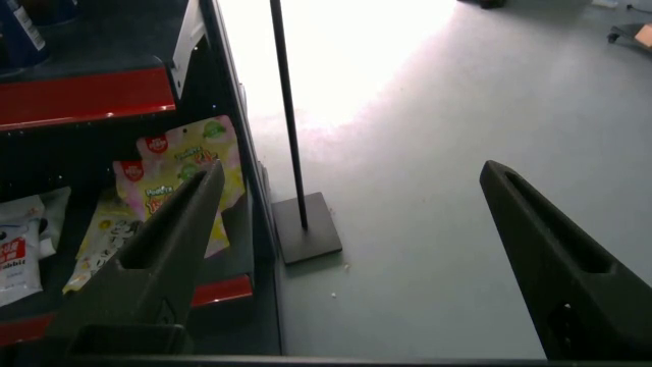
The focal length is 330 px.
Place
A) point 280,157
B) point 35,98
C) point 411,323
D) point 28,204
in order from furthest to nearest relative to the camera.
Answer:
point 280,157, point 411,323, point 28,204, point 35,98

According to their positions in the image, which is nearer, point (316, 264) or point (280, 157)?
point (316, 264)

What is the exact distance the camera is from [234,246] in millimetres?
670

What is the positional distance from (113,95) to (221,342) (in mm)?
793

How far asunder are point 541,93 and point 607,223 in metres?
0.91

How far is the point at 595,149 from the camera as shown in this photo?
1768 mm

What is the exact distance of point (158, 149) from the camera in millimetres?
598

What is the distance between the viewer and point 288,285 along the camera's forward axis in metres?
1.22

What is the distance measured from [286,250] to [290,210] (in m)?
0.17

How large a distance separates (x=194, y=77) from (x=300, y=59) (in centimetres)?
164.5

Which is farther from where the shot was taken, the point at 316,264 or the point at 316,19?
the point at 316,19

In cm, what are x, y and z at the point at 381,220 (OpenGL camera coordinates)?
(24.2, -15.7, -142.4)

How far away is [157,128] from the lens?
69.0 centimetres

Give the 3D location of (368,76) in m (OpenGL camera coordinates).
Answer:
(0.270, 0.655, -2.059)

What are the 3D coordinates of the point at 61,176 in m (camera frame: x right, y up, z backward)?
(-0.584, 0.015, -0.743)

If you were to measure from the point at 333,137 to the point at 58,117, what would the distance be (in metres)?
1.45

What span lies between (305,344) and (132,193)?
0.78 m

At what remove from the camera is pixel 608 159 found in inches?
67.97

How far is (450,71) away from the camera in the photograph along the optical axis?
211.4 cm

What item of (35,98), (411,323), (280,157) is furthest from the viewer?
(280,157)

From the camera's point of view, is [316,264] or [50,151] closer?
[50,151]

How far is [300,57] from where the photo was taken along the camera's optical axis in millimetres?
2184

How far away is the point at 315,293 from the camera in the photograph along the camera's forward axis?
1.21 metres
